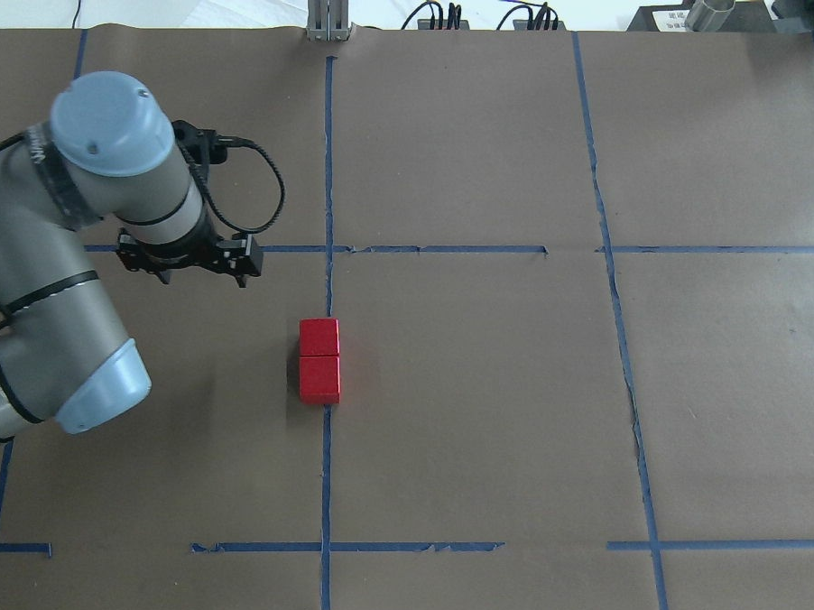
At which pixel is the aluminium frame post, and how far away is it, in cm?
(326, 20), 99.2 cm
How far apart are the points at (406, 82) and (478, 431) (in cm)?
56.3
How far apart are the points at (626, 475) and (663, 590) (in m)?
0.14
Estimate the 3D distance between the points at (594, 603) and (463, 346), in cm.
34.3
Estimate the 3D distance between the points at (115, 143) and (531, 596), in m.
0.66
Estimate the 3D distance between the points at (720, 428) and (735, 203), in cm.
34.8
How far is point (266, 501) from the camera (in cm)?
77.4
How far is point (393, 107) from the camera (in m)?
0.99
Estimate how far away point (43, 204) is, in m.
0.46
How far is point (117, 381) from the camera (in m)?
0.48
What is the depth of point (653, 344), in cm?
85.3
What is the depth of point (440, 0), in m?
1.14
